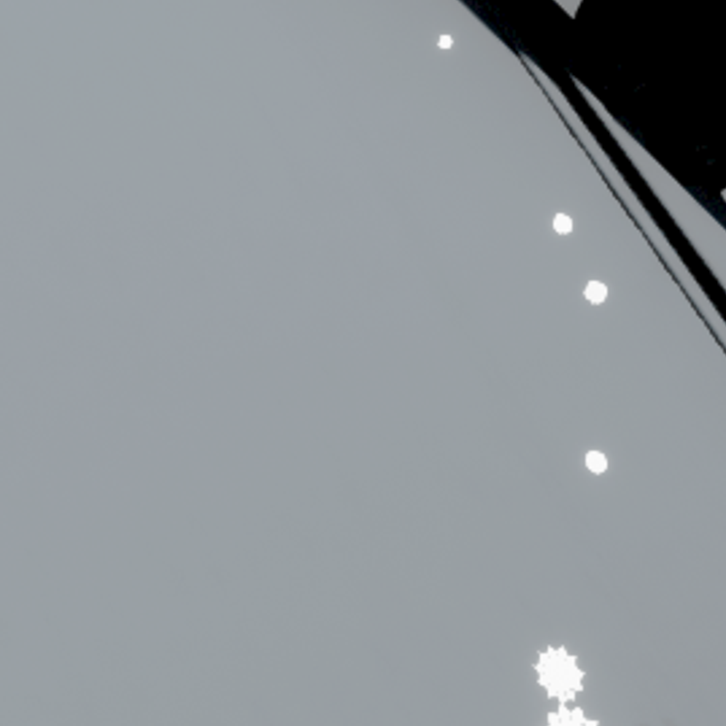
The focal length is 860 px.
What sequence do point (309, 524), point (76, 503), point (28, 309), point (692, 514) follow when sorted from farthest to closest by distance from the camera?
point (692, 514) → point (309, 524) → point (28, 309) → point (76, 503)

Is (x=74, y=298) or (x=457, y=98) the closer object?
(x=74, y=298)

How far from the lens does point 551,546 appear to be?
477 centimetres

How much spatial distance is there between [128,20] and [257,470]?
9.10 ft

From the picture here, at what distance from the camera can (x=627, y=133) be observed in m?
10.1

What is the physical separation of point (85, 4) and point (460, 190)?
3154 mm

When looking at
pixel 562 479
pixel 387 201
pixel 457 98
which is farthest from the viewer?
pixel 457 98

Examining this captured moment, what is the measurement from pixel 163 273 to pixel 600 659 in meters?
2.80

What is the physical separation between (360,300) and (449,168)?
231cm

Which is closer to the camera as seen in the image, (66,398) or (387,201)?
(66,398)

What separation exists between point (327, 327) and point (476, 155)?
11.1ft

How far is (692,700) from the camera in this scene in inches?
193

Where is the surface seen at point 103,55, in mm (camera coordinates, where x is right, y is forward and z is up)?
(-1385, 4328, 1648)

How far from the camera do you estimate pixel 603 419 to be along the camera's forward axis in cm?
602

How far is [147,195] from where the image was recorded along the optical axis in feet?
13.1

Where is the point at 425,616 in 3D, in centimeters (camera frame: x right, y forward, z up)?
(25, 384, -101)

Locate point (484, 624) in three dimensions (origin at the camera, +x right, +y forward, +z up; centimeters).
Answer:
(52, 408, -110)

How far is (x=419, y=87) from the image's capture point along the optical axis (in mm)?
7177

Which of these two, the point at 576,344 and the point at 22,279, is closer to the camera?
the point at 22,279

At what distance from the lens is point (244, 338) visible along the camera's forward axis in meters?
3.96

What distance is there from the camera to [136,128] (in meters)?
4.19

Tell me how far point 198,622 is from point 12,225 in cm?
166

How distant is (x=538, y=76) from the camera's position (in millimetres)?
9713
